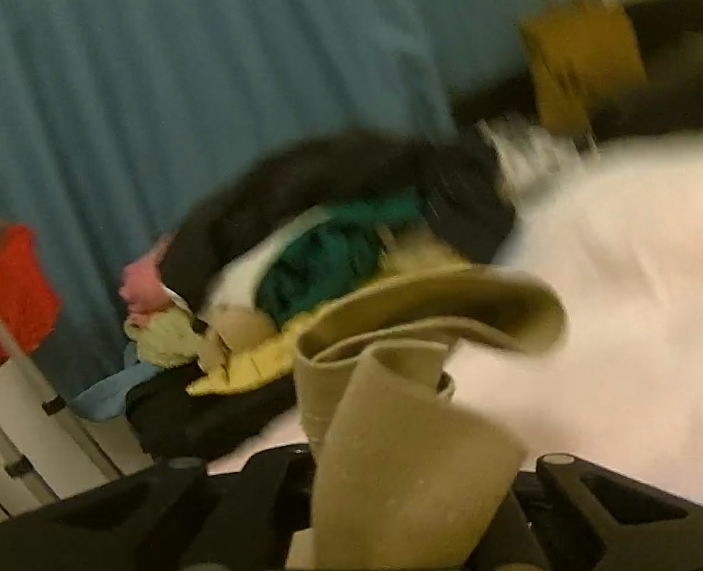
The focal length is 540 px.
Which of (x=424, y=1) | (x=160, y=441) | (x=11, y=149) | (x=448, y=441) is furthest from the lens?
(x=424, y=1)

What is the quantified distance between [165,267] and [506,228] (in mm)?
555

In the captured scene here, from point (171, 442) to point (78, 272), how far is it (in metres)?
0.574

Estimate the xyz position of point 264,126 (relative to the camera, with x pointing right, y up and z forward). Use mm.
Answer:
(-204, 371, 1211)

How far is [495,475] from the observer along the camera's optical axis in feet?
0.212

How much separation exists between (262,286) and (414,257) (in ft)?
0.823

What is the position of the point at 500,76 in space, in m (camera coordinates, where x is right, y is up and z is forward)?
(0.400, 0.571, 1.345)

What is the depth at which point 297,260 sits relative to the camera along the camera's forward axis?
32.67 inches

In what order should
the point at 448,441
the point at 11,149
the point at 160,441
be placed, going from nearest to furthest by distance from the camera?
the point at 448,441 < the point at 160,441 < the point at 11,149

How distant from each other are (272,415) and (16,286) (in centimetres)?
50.7

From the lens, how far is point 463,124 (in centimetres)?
130.9

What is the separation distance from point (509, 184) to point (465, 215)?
12.8 cm

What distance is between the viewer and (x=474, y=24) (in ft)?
4.239

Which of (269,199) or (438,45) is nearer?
(269,199)

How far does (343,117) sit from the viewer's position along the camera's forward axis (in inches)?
49.07

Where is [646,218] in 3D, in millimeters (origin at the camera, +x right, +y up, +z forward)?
(171, 40, 277)

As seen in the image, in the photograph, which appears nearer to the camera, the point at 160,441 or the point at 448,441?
the point at 448,441

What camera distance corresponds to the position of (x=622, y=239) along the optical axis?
28.3 cm

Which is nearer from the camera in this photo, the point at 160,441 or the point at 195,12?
the point at 160,441

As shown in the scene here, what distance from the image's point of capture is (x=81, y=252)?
1107 mm

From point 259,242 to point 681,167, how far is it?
66.8 cm

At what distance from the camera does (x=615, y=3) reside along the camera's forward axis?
1.089m

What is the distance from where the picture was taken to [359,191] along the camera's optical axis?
2.841 feet
